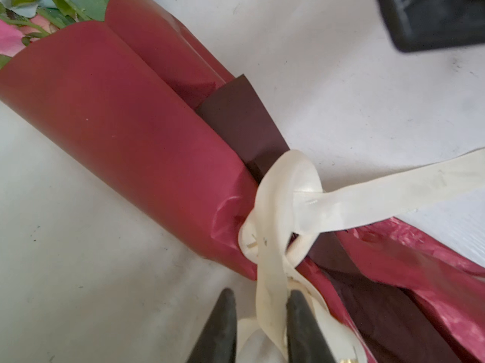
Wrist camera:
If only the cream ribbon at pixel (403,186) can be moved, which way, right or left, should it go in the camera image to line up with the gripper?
Left
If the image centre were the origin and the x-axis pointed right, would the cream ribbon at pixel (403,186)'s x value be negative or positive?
Positive
